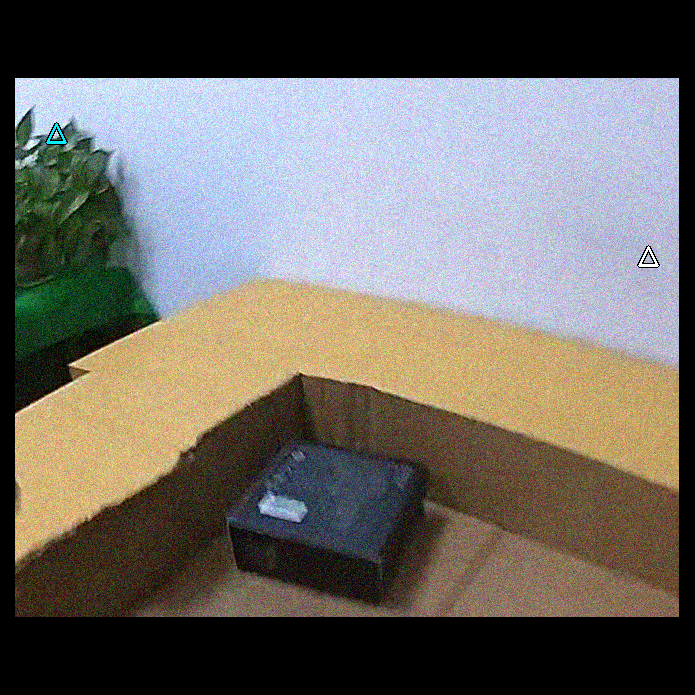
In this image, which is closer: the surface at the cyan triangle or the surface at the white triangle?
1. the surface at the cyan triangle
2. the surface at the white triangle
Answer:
2.
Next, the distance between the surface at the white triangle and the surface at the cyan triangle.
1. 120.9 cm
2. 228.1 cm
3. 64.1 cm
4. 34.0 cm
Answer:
1.
